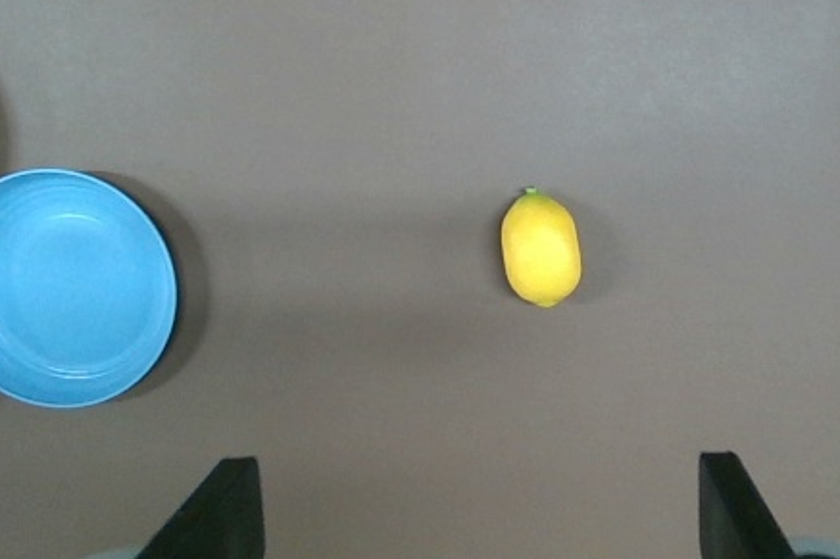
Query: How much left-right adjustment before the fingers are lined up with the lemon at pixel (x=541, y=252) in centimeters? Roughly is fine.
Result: right by 2
